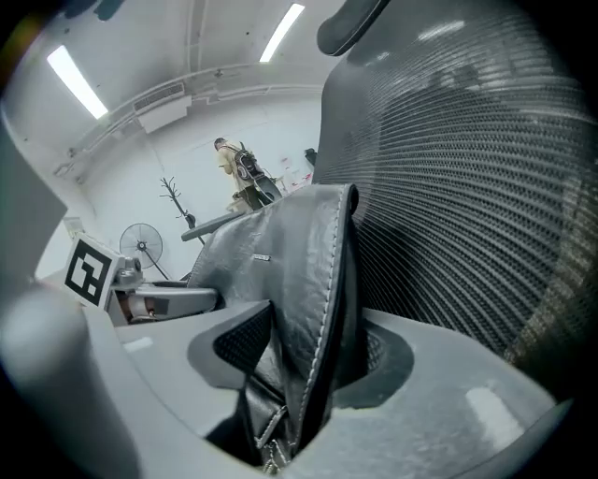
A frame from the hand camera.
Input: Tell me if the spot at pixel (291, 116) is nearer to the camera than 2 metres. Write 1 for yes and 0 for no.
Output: 0
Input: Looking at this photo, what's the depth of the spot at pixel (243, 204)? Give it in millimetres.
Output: Maybe 1939 millimetres.
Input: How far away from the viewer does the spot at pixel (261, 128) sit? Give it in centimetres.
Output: Maybe 270.7 centimetres.
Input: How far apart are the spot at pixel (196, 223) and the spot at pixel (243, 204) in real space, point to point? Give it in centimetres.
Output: Approximately 119.7 centimetres.
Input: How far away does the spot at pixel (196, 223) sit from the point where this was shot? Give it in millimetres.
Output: I'd estimate 2306 millimetres.
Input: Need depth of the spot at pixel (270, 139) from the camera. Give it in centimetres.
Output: Looks like 285.0 centimetres.
